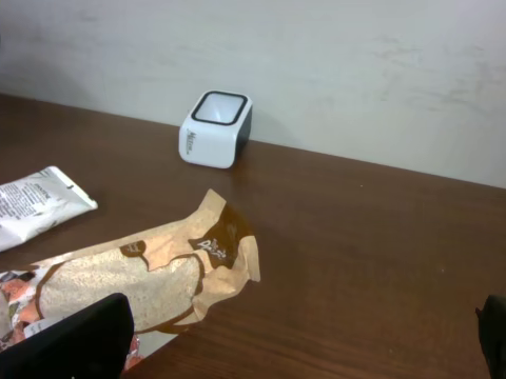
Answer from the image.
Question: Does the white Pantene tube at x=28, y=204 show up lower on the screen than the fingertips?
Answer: no

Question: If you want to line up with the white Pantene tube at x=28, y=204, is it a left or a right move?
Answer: left

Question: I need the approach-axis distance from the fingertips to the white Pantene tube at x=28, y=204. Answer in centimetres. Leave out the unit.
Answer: 23.8

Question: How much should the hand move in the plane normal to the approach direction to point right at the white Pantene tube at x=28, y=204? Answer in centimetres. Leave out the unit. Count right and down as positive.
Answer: (-28.4, 9.0)

